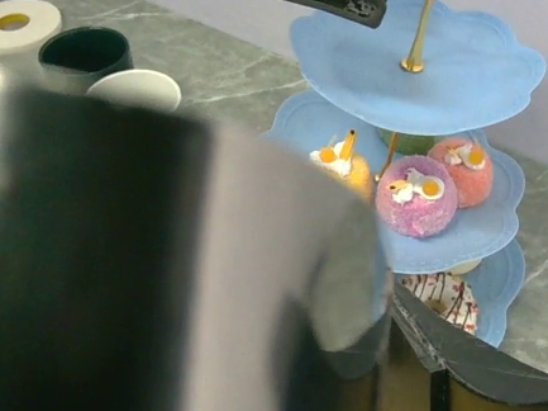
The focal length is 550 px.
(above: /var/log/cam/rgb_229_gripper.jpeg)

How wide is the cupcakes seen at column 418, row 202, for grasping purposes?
A gripper closing on the cupcakes seen at column 418, row 202 needs an opening of about 0.054 meters.
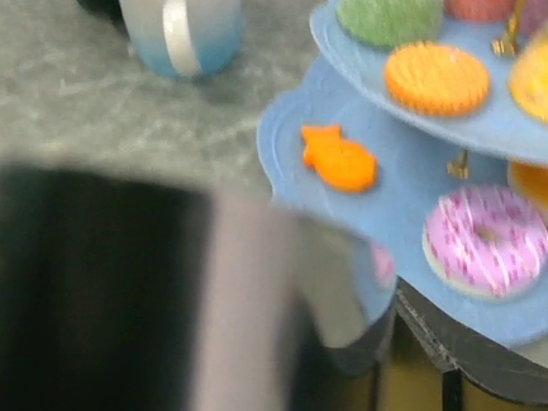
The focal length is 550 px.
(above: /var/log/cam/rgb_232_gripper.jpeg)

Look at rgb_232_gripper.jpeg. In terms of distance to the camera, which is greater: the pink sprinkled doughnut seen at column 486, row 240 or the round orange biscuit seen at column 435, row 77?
Ranking the pink sprinkled doughnut seen at column 486, row 240 and the round orange biscuit seen at column 435, row 77 by depth, the farther comes out as the pink sprinkled doughnut.
